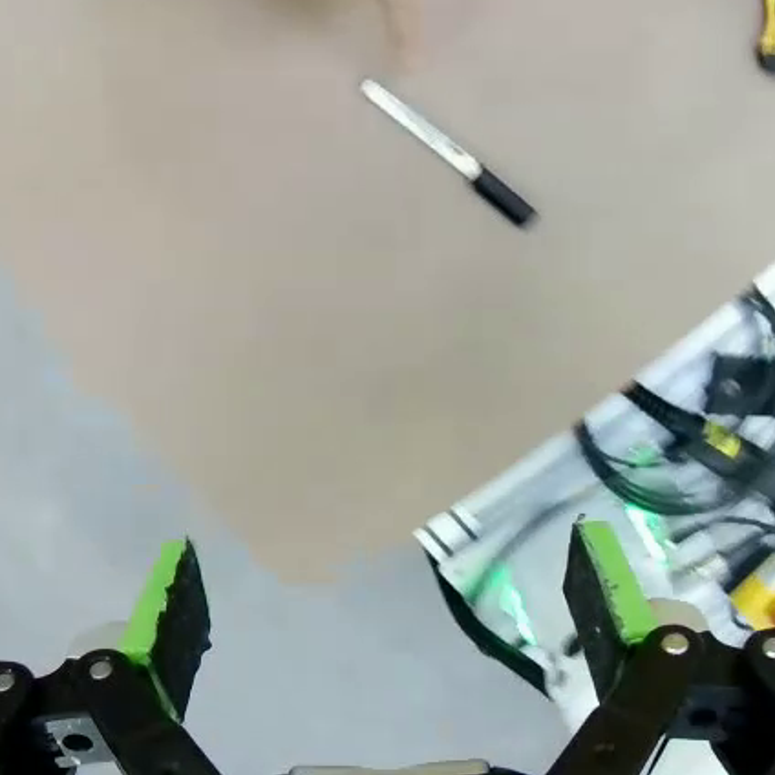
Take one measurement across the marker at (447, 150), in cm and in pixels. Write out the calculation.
Physical span ≈ 13.7 cm
Opposite edges: (366, 80), (530, 221)
Apparent span = √((530 - 366)² + (221 - 80)²) = 216 px
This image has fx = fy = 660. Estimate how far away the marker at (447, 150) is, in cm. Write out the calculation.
Distance from the camera = focal length × physical span / apparent span = 660 × 13.7 / 216 = 41.9 cm
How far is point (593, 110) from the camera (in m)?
0.39
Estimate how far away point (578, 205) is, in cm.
41.1
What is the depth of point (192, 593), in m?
0.13
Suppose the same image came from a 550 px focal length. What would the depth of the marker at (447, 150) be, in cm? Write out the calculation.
Distance from the camera = focal length × physical span / apparent span = 550 × 13.7 / 216 = 34.9 cm
